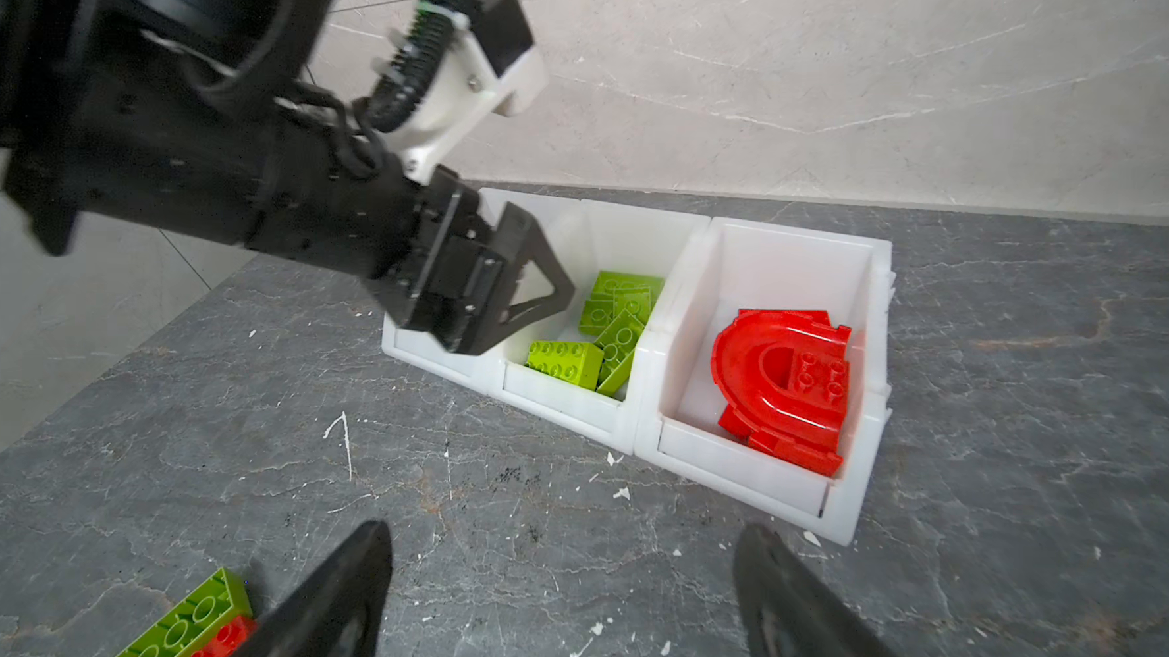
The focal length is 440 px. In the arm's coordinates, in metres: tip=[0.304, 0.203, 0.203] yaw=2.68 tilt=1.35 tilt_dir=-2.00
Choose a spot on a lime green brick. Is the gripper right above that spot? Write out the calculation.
Lime green brick: at (620, 336)
Going straight down, the gripper lands: below the image
Gap right in the image ≈ 0.021 m
Gap up in the image ≈ 0.203 m
Image right, in the arm's axes = (cos(yaw), sin(yaw)) = (cos(2.68), sin(2.68)) = (-0.895, 0.445)
Image up, in the arm's axes = (-sin(yaw), cos(yaw)) = (-0.445, -0.895)
Move = gap right · image right + gap up · image up = 0.021 · (-0.895, 0.445) + 0.203 · (-0.445, -0.895) = (-0.109, -0.172) m
Goal = tip + move = (0.304, 0.203) + (-0.109, -0.172) = (0.195, 0.031) m
Length of the move = √((-0.109)² + (-0.172)²) = 0.204 m
Lined up (within 0.02 m)? 0.204 ≥ 0.02, so no
